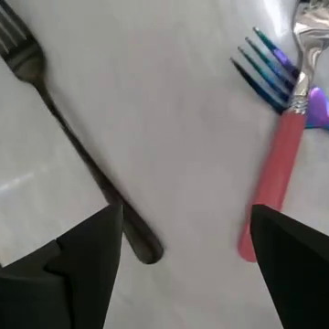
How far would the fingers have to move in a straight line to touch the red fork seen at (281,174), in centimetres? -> 9.1
